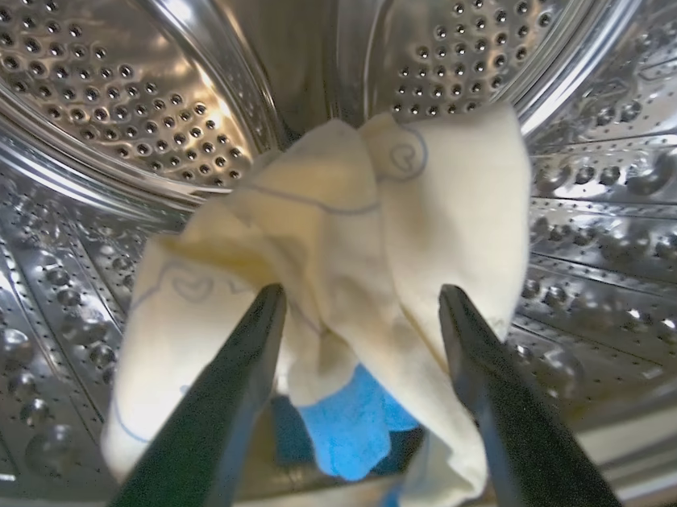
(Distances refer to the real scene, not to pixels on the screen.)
Tell me the distance between point (546, 283) and point (550, 255). A rough figure will do. Write numbers in words.
=> Two centimetres
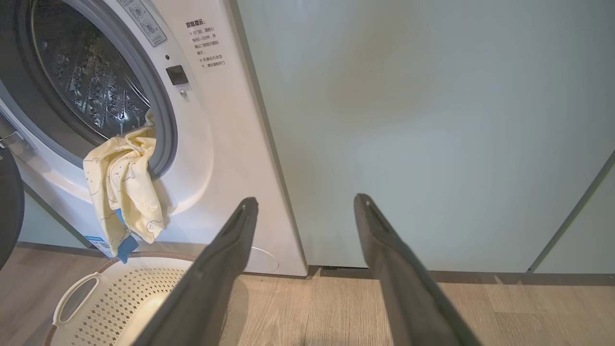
Tell me the distance between point (458, 194) and point (140, 245). A rough figure will do. Write numbers in words.
=> Sixty-nine centimetres
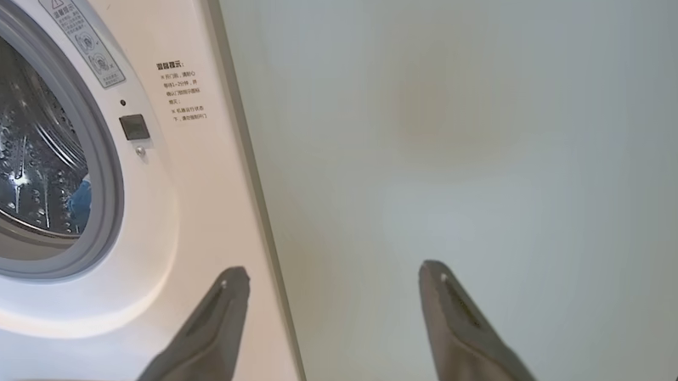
Tell me the distance between point (121, 373) and point (258, 9). A rough figure will do. Write numbers in words.
=> Forty-nine centimetres
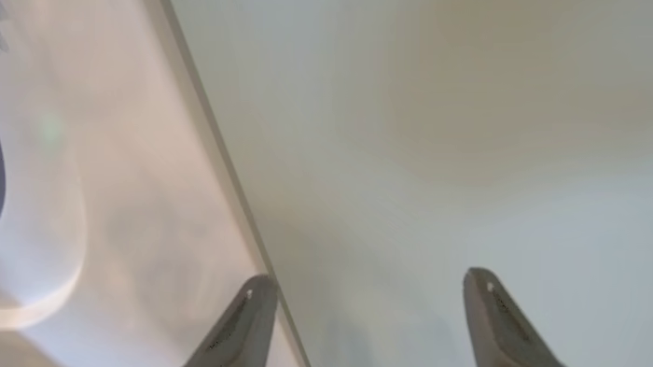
Tell me the distance between point (624, 241) and point (421, 223). A rough figure will do. Write numbers in words.
=> Ten centimetres
